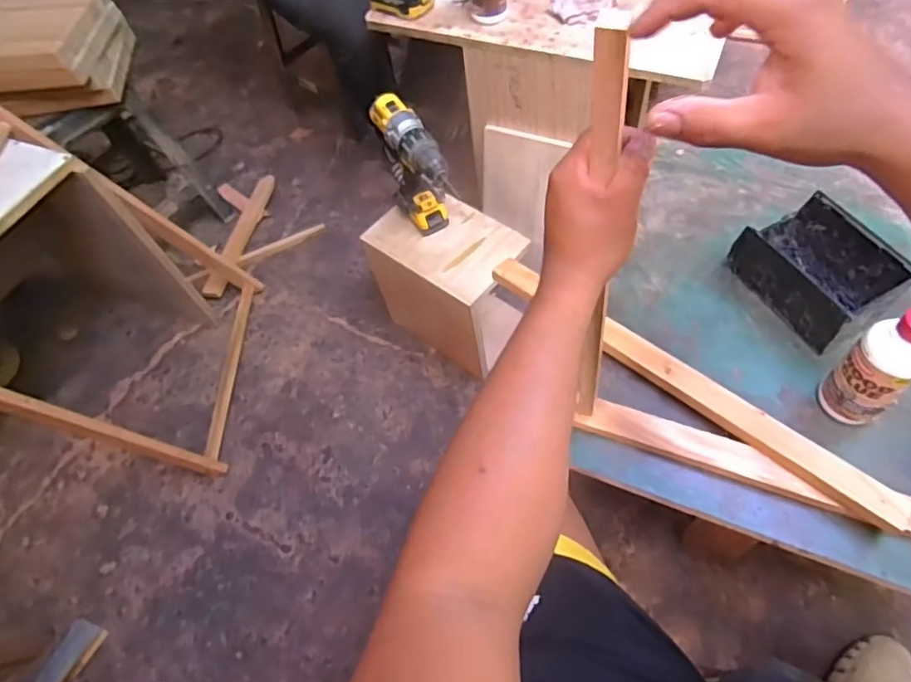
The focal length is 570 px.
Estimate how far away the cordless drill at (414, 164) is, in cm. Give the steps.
Edge pixels: (389, 92), (439, 231)
Actual size ≈ 26.6 cm
Size in the image = sqrt((439 - 389)^2 + (231 - 92)^2) = 148 px
Depth = focal length * actual size / size in the image = 570 * 26.6 / 148 = 102.4 cm
